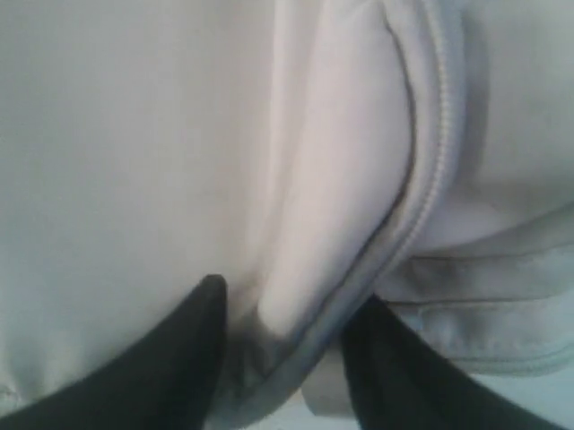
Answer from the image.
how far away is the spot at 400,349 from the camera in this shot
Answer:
8.4 centimeters
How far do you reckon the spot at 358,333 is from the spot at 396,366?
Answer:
2.3 centimeters
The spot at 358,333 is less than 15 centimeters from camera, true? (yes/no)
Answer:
Yes
